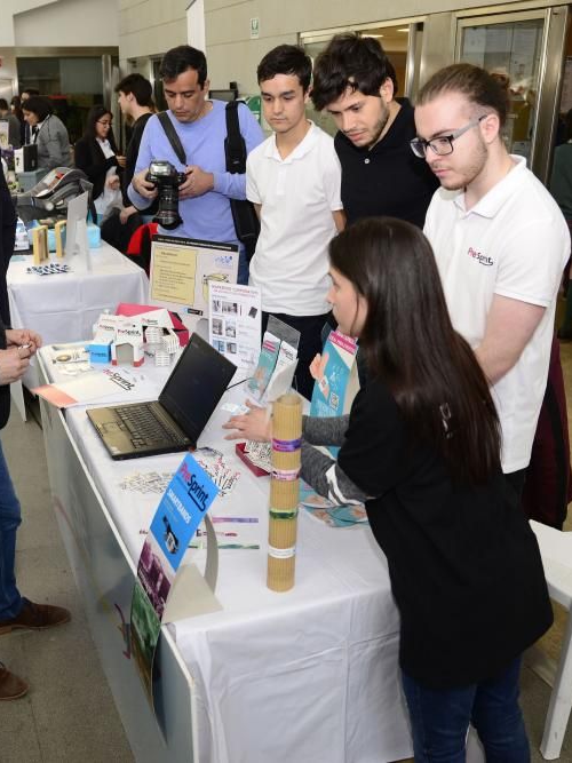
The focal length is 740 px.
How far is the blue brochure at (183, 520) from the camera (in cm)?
127.8
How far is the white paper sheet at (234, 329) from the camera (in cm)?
226.8
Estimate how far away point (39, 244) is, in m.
4.027
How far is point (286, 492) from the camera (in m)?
1.319
